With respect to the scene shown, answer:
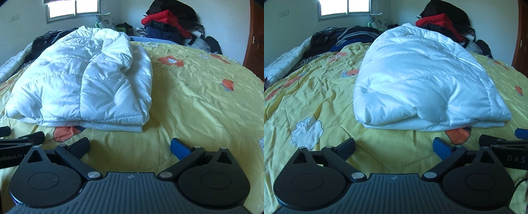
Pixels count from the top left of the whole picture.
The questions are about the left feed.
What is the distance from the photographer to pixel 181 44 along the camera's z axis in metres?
1.360

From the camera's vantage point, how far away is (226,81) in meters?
0.304

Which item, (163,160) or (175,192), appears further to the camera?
(163,160)

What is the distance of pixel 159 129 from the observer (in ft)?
0.544

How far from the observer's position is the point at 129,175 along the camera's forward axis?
0.057 metres

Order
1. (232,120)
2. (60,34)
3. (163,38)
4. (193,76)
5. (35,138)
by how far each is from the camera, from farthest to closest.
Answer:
(163,38) → (60,34) → (193,76) → (232,120) → (35,138)

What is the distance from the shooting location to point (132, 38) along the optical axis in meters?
0.819

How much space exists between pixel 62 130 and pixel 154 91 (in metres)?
0.180

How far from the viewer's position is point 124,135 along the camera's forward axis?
0.522 feet

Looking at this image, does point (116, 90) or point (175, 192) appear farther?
point (116, 90)

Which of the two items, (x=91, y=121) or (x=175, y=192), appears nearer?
(x=175, y=192)

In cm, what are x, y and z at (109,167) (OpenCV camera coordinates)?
(-2.3, 6.4, 12.5)

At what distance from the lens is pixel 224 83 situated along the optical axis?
0.957 ft

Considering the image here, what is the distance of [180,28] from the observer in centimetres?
123.6

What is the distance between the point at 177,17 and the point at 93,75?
1.709 m

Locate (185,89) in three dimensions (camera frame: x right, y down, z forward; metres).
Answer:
(0.121, -0.046, 0.249)

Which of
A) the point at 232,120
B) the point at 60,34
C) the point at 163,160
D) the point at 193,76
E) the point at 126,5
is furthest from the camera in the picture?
the point at 126,5

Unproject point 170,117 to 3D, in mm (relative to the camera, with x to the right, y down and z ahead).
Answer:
(62, 11, 184)

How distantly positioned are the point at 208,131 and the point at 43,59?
1.029 ft

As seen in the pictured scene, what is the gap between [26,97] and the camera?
12.2cm

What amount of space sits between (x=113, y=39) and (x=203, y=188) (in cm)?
30.4

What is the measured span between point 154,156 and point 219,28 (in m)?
2.166

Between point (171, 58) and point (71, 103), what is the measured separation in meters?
0.423
